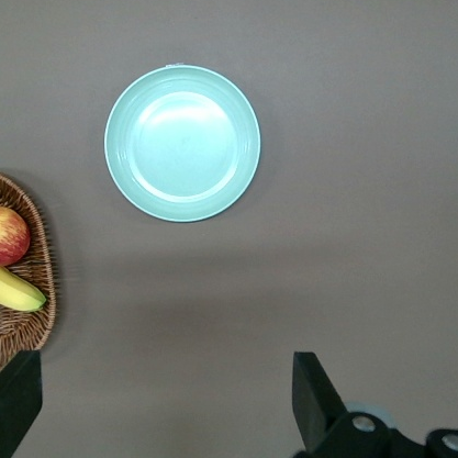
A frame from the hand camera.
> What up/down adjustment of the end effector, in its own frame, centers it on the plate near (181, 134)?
Nudge it 11.2cm up.
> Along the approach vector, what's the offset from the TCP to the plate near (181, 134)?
Close to 40.6cm.
